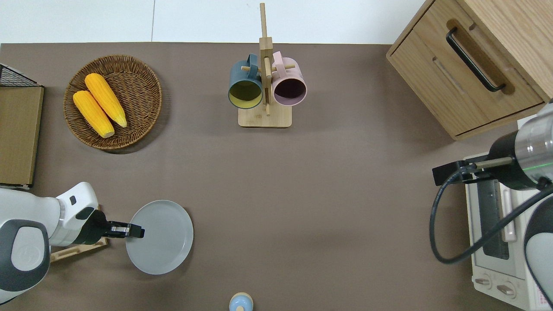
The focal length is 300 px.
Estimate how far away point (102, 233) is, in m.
0.625
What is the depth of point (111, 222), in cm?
66.6
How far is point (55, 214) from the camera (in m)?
0.541
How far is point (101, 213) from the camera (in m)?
0.639
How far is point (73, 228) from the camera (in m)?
0.563
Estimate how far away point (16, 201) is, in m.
0.492
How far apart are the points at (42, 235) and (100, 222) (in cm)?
13.3
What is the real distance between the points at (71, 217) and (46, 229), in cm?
4.2
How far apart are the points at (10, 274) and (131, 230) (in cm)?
23.7
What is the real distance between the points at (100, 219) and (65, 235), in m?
0.076
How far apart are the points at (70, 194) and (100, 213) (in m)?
0.077
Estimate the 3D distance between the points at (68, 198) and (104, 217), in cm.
8.6
